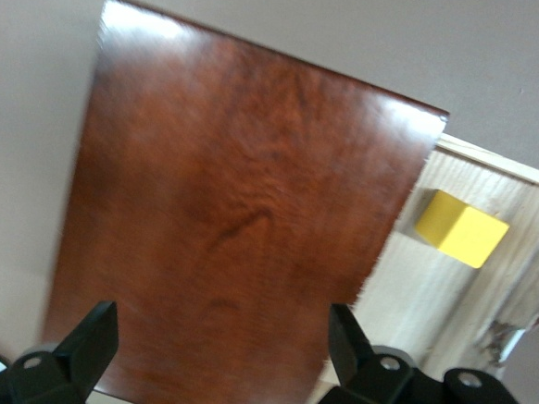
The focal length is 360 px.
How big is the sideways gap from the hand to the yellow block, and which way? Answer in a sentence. To line the gripper up with the yellow block, it needs to move 20.9 centimetres right.
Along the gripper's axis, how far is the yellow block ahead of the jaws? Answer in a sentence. Measured along the approach axis, the fingertips are short of the yellow block by 16.2 centimetres.
